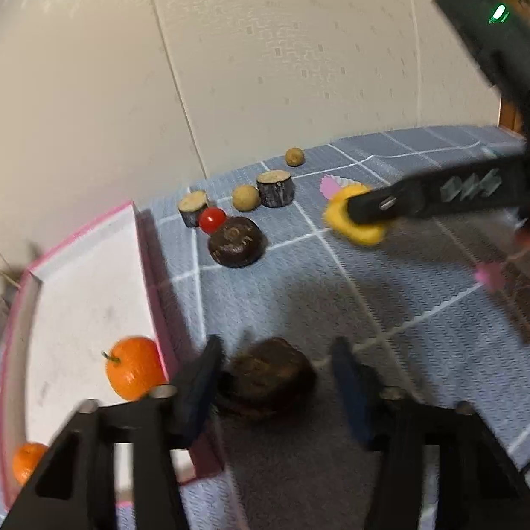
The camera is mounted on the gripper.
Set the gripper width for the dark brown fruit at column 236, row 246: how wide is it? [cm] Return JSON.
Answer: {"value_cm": 4.1}
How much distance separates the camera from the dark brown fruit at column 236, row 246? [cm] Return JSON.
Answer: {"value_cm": 19.0}
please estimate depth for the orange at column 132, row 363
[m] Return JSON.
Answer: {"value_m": 0.118}
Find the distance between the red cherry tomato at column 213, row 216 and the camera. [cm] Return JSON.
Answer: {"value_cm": 22.6}
